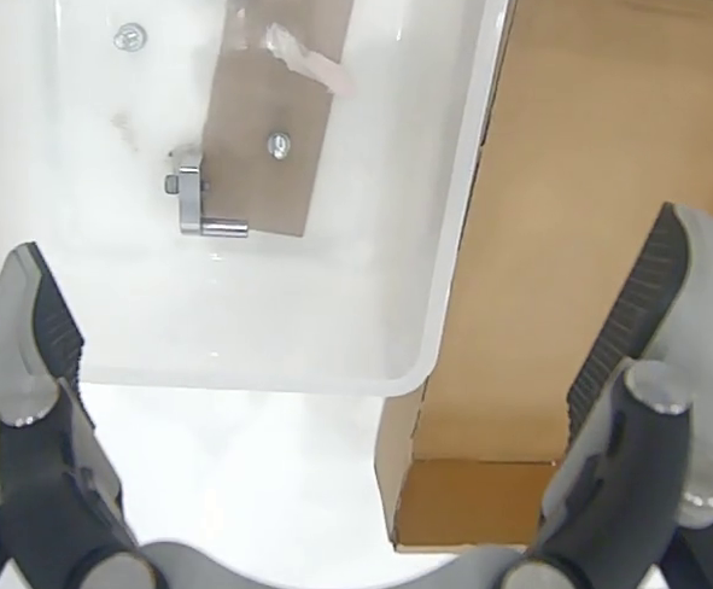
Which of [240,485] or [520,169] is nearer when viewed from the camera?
[520,169]

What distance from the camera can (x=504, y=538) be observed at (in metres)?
0.37

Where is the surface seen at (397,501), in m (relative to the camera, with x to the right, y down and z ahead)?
(0.025, 0.110, 0.335)

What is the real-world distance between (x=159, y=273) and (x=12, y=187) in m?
0.09

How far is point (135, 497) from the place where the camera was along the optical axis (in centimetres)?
40.1

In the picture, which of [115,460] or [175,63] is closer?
[175,63]

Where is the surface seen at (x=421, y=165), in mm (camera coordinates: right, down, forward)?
(39, -70, 307)

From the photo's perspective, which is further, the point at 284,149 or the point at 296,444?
the point at 296,444

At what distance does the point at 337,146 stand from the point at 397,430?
16.3cm

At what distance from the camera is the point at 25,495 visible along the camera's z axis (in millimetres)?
75

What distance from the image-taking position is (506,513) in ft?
1.27

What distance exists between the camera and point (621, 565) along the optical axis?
7.1 cm

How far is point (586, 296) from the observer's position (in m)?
0.37

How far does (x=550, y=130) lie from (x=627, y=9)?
69 mm

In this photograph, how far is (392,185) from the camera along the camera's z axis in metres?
0.31

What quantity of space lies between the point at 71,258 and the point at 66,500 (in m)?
0.26

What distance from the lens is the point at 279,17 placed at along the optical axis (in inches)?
10.19
